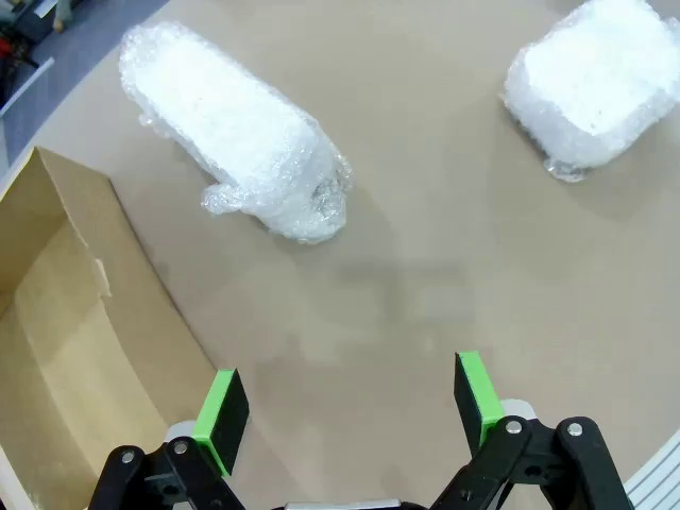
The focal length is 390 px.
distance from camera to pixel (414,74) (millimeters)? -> 259 millimeters.
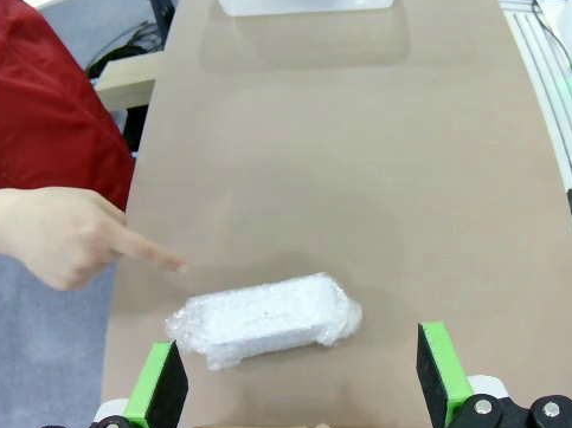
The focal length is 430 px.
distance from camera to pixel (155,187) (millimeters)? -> 577 millimeters.
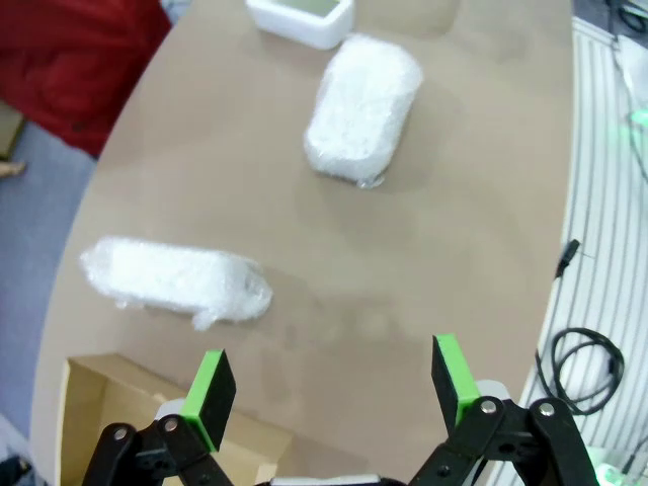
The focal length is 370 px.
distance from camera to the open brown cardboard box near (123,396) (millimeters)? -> 372 millimeters.
